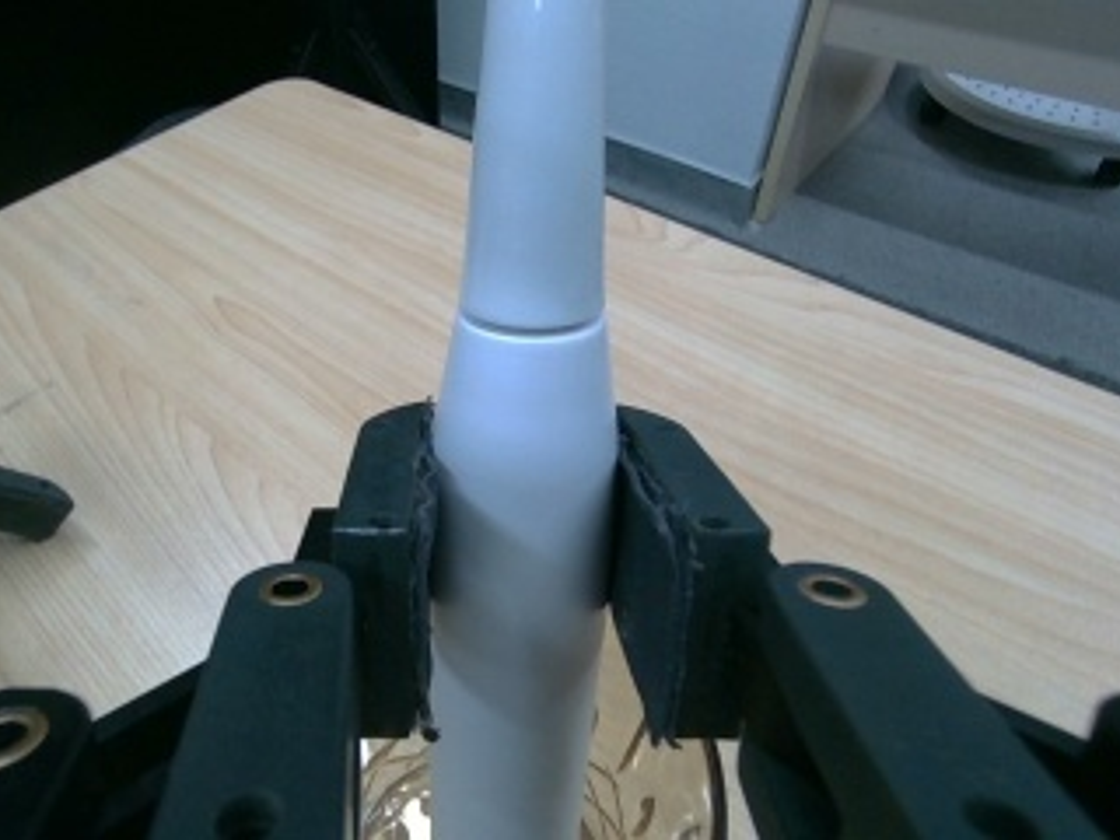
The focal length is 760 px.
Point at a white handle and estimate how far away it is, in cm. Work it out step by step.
Location: (523, 456)
Endpoints: (435, 419), (614, 419)
Size in pixels = 614 − 435 = 179 px
Real size ≈ 2.1 cm
Distance = focal length × real size / size in pixels = 760 × 2.1 / 179 = 8.9 cm
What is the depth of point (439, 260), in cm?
36.3
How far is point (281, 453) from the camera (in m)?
0.29
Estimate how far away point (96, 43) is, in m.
1.28
